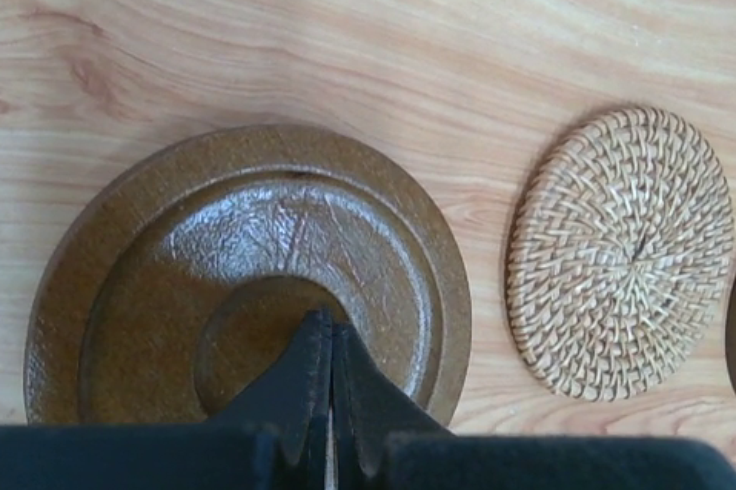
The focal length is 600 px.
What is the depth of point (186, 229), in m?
0.128
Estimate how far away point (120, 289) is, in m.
0.125
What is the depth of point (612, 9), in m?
0.182
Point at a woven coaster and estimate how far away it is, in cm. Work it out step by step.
Pixel: (623, 234)
Edge pixels: (580, 397), (659, 109)
Span in the image = √((659 - 580)² + (397 - 109)²) = 299 px
Actual span ≈ 9.5 cm
Distance = focal length × actual span / span in the image = 600 × 9.5 / 299 = 19.1 cm
